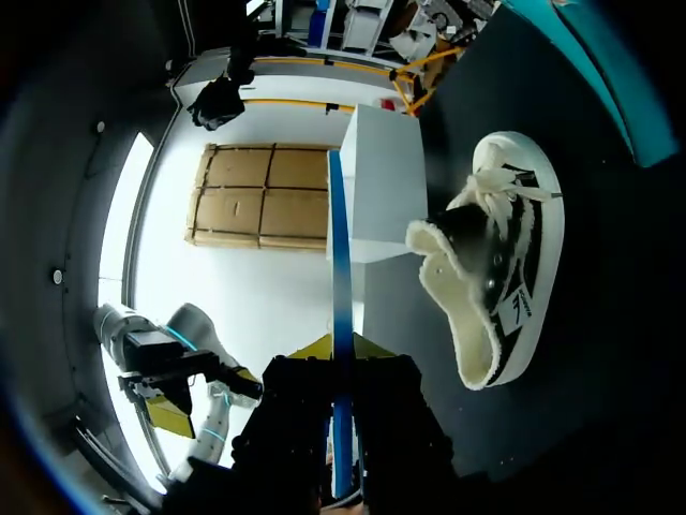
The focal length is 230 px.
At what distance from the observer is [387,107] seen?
1801 millimetres

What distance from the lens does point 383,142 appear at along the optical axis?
38.8 centimetres

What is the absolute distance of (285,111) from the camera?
5.583ft

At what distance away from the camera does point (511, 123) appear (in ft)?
0.582

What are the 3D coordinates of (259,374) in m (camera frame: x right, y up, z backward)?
(-0.611, -0.887, -1.414)

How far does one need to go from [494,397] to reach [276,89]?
239.5cm

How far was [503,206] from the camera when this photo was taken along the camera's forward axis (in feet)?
0.454

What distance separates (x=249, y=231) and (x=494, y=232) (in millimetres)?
1496

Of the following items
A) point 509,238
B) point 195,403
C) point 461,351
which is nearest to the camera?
point 509,238

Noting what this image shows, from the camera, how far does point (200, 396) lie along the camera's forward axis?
4.183 ft

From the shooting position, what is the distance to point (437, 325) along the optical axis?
1.077ft

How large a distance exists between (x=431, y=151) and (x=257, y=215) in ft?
4.293

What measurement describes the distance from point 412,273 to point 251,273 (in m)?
1.334

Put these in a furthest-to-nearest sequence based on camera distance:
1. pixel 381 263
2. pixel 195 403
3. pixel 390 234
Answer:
pixel 195 403 > pixel 381 263 > pixel 390 234

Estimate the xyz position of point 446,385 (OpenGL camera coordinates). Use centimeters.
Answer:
(15.5, -19.7, -27.2)

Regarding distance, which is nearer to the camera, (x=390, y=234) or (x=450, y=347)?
(x=450, y=347)

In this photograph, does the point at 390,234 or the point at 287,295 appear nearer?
the point at 390,234

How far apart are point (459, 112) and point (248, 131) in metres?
1.889

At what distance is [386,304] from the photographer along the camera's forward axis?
558 millimetres

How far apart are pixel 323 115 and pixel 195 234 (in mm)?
1451

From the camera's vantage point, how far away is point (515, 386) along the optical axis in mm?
154

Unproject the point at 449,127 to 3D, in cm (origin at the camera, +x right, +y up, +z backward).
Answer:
(18.0, 21.4, -30.8)

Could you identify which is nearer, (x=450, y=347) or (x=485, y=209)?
(x=485, y=209)
